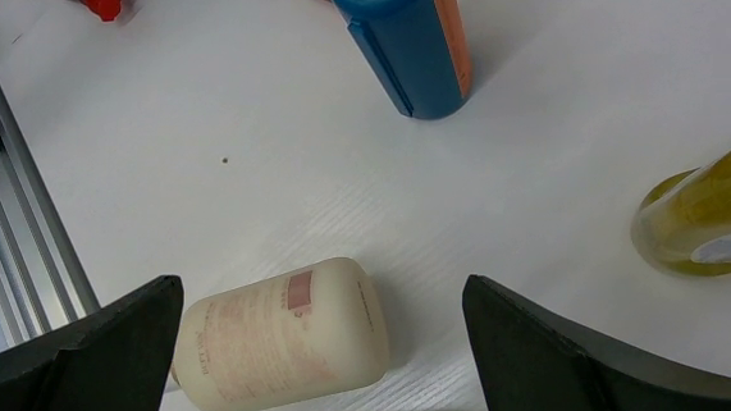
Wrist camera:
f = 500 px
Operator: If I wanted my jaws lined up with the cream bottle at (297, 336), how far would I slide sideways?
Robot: 0.5 in left.
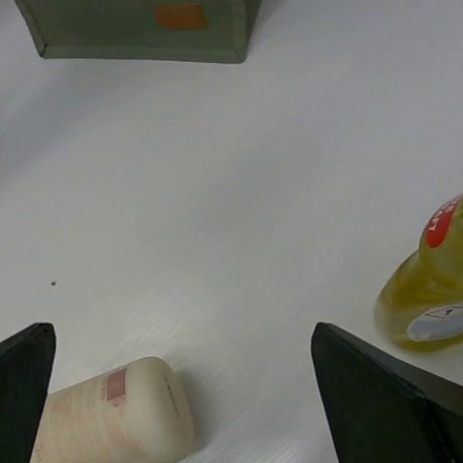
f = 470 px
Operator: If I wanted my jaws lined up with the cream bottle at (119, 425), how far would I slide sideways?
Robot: 1.6 in left.
